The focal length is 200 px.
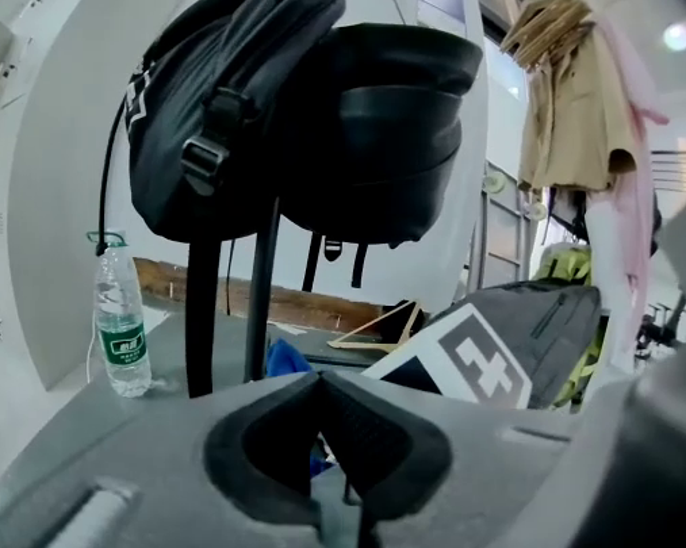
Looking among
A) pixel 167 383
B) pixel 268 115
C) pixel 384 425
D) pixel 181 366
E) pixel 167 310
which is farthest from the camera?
pixel 167 310

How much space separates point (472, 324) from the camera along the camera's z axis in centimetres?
10.8

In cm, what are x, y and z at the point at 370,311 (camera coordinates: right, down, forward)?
(11.2, 15.5, 82.9)

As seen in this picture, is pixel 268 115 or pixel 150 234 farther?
pixel 150 234

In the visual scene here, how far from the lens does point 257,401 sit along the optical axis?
0.226ft

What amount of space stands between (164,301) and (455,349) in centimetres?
90.3

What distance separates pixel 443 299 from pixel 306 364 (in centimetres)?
84.9

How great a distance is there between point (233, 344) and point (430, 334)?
0.613 meters

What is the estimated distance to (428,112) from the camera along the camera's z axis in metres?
0.147

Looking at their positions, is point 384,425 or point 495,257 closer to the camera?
point 384,425

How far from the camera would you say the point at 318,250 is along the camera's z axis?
1.244 ft

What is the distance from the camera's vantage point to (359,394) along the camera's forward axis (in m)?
0.081

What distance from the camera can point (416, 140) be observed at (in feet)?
0.535

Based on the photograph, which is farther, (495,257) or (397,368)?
(495,257)

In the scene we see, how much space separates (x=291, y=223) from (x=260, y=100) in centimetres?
62.4

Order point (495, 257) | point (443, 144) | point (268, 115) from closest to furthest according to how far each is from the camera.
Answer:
point (268, 115), point (443, 144), point (495, 257)

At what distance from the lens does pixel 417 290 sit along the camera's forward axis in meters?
0.857

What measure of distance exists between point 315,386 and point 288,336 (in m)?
0.640

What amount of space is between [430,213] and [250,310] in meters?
0.253

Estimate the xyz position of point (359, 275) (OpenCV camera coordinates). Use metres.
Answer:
(0.032, 0.003, 0.403)

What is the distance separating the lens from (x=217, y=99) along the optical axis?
8.5cm

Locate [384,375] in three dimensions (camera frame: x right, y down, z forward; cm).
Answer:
(2.0, 4.6, 8.8)

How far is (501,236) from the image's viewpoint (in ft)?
3.924
